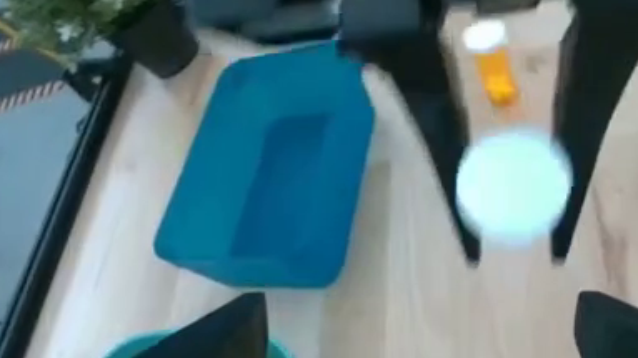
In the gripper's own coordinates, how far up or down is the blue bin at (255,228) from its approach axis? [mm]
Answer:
98 down
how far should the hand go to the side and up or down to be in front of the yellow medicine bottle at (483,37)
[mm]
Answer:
61 to the right, then 50 up
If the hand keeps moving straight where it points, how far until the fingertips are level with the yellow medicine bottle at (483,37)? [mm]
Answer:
284
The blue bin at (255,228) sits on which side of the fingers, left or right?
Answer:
left
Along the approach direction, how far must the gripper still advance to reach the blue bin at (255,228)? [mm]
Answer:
316
